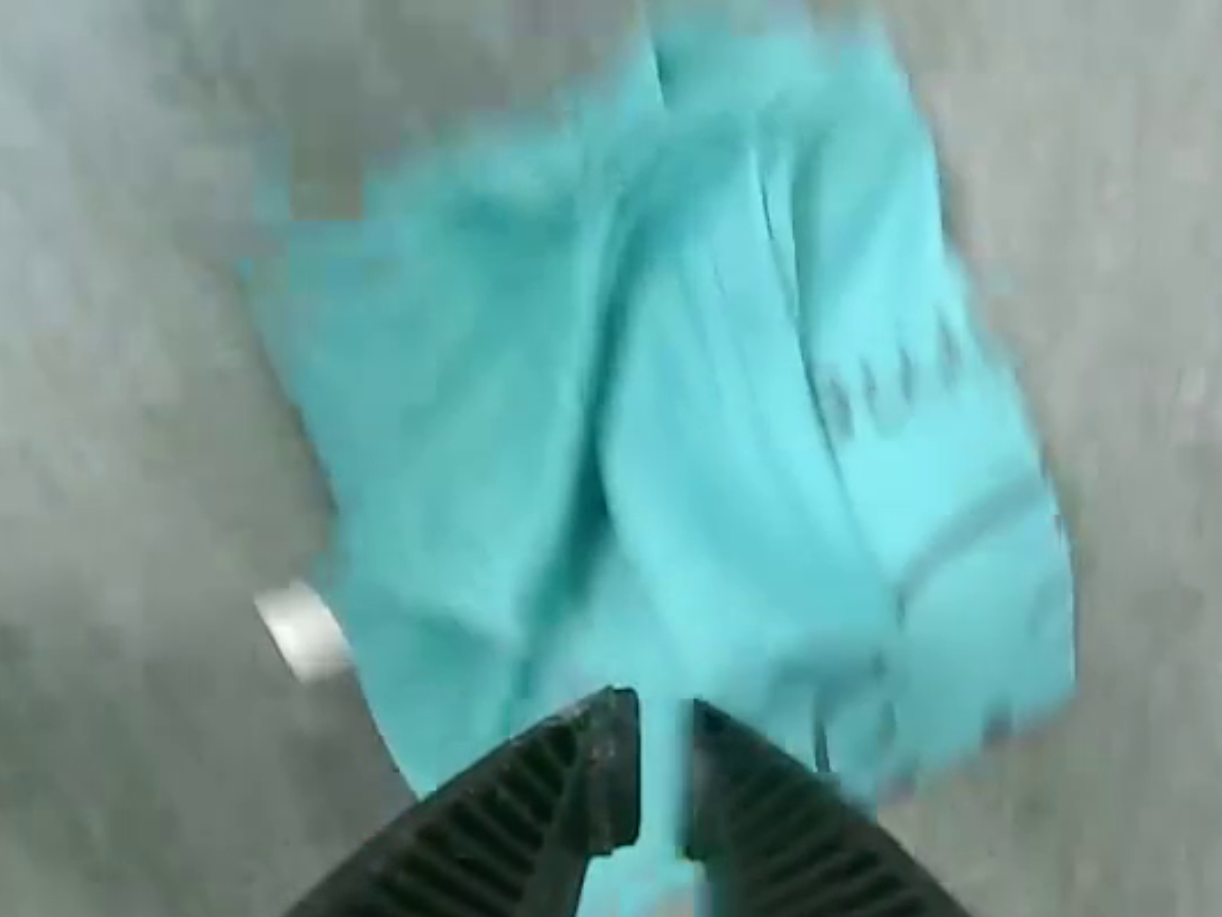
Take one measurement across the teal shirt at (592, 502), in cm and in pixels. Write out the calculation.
Actual span ≈ 16.6 cm
Endpoints: (292, 668), (969, 296)
Span in pixels = √((969 - 292)² + (668 - 296)²) = 772 px
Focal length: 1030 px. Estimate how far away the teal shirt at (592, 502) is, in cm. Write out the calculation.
Depth = focal length · actual span / span in pixels = 1030 · 16.6 / 772 = 22.1 cm
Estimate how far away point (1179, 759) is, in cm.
24.8
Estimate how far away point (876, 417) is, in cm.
21.7
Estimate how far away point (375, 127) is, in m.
0.210
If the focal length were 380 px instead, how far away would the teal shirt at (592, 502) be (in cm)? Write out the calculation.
Depth = focal length · actual span / span in pixels = 380 · 16.6 / 772 = 8.2 cm
